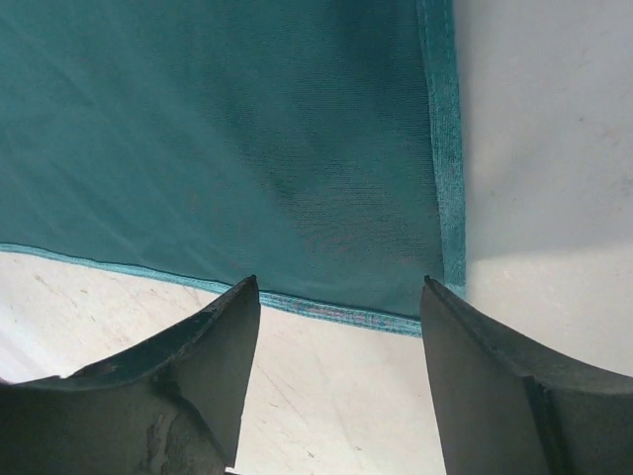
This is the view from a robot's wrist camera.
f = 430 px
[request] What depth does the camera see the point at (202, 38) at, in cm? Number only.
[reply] 14.1
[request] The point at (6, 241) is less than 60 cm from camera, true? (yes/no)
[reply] Yes.
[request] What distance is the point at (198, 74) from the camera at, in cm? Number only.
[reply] 15.1
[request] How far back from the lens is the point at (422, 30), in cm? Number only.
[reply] 10.7
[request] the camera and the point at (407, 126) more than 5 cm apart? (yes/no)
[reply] Yes.
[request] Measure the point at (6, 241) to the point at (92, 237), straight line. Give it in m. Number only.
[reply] 0.124
